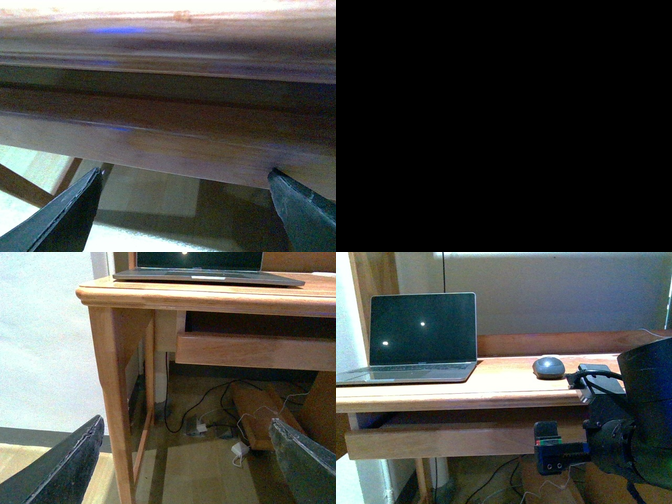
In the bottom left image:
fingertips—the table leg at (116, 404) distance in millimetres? 325 millimetres
